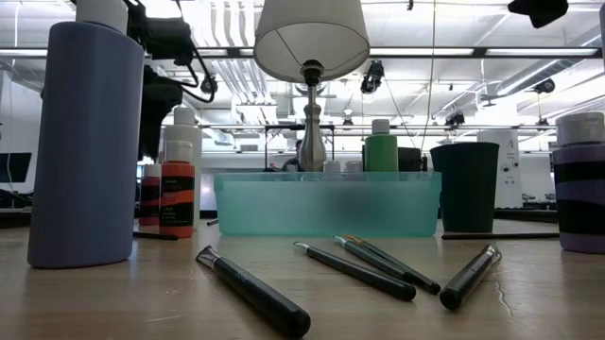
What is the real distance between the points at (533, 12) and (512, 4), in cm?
3.4
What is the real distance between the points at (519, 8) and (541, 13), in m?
0.038
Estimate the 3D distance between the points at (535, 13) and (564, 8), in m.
0.056
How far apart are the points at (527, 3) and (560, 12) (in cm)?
6.3
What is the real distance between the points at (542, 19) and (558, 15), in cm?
1.8
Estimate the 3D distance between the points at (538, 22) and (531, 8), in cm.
7.1
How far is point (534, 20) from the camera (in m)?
0.467
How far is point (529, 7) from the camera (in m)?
0.415
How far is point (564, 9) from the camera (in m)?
0.435
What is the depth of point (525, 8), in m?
0.414
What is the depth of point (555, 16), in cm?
43.8
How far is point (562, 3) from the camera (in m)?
0.435
